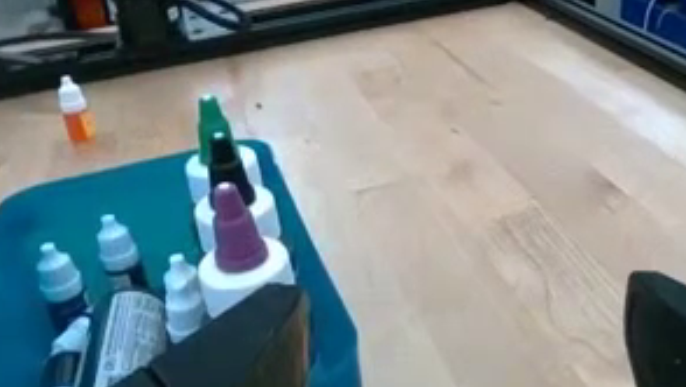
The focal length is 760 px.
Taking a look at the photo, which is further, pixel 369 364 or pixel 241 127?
pixel 241 127

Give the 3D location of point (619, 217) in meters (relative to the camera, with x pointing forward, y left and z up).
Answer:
(0.395, -0.149, -0.013)

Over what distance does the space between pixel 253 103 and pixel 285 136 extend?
0.236 ft

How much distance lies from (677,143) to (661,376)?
1.329 feet

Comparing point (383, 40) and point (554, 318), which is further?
point (383, 40)

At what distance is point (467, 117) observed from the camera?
20.70 inches

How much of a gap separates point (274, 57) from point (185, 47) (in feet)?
0.270

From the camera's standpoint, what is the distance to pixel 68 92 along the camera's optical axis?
1.906ft

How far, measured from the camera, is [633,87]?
0.532m

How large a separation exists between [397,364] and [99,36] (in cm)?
54.2

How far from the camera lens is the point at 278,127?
0.554 m

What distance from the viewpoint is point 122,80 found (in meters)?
0.679

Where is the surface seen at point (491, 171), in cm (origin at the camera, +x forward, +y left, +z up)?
(45.7, -9.1, 1.4)

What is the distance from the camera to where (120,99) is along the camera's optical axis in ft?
2.103

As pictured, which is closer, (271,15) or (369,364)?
(369,364)

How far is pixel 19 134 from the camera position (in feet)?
1.973

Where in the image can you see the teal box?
[150, 297]

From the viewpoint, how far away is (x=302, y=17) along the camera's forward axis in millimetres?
728
